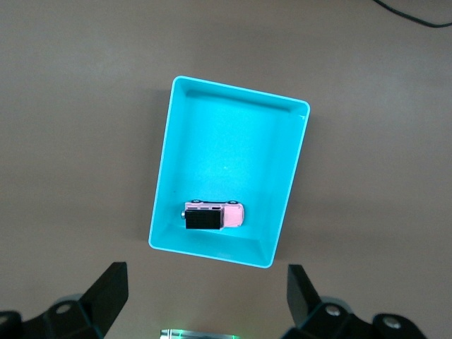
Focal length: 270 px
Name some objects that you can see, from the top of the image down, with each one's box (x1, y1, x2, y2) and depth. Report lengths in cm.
1. blue plastic tray: [149, 76, 309, 268]; 55.0 cm
2. pink toy car: [181, 200, 244, 230]; 51.9 cm

